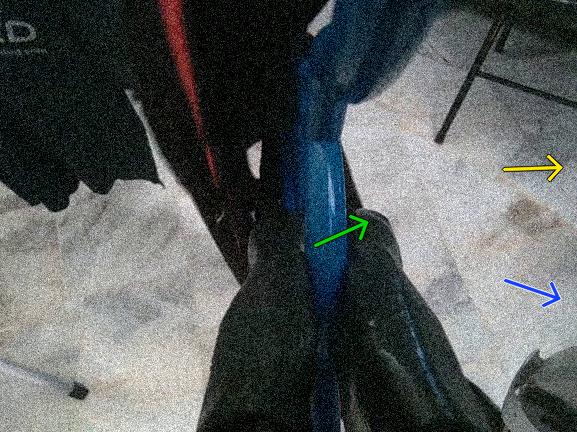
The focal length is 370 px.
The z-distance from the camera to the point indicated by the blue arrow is 0.793 m.
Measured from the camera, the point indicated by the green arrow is 0.088 m away.
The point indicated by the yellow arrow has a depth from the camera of 0.949 m.
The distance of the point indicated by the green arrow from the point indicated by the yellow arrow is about 1.102 m.
